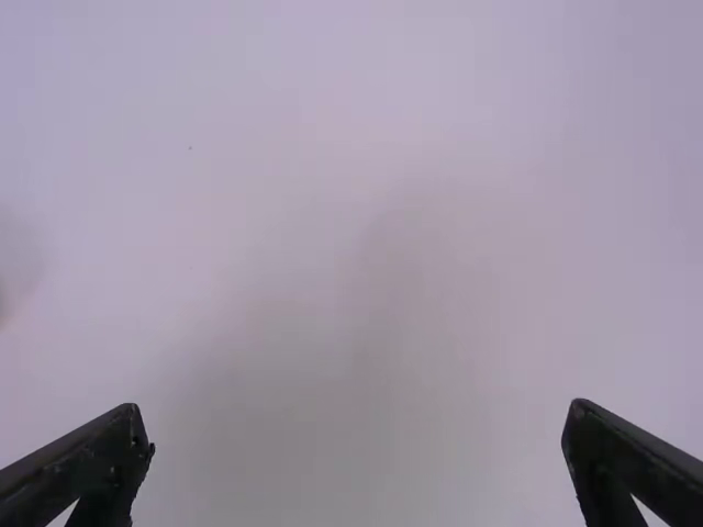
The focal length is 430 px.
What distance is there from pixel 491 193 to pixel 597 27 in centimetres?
12.0

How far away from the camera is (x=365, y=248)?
0.194 m

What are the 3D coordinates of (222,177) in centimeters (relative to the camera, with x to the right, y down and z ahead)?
(-5.6, -3.9, 18.3)

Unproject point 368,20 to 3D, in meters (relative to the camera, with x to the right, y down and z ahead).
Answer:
(0.007, -0.120, 0.206)

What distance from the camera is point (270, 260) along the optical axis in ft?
0.605

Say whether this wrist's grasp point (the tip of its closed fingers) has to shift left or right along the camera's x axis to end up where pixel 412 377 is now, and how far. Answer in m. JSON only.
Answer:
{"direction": "right", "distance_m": 0.026}

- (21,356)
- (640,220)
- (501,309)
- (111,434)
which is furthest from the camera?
(640,220)

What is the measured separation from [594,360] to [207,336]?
0.608 ft

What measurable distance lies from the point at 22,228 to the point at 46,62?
0.226 feet

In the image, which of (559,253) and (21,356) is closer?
(21,356)

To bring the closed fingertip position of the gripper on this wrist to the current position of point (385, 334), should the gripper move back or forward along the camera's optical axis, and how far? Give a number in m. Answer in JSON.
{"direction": "forward", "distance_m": 0.097}

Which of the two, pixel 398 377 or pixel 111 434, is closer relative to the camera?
pixel 111 434

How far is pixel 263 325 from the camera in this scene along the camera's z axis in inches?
7.12

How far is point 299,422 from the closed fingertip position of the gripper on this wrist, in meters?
0.093

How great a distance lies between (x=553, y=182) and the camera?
8.62 inches

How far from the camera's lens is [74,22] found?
0.579 feet

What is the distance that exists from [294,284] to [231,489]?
86mm

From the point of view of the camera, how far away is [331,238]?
0.191 meters

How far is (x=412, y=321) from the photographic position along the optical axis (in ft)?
0.640

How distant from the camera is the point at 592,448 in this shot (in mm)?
83

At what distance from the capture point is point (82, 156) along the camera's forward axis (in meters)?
0.172

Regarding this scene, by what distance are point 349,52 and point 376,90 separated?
0.022 m

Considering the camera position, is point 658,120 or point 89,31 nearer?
point 89,31

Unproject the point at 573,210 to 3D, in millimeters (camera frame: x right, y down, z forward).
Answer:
(113, -30, 220)

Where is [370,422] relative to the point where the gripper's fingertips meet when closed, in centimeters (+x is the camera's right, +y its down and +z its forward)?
(0.7, 3.2, 9.2)

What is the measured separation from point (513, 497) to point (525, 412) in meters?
0.039

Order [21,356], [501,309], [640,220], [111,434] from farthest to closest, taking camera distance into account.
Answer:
[640,220] > [501,309] > [21,356] > [111,434]
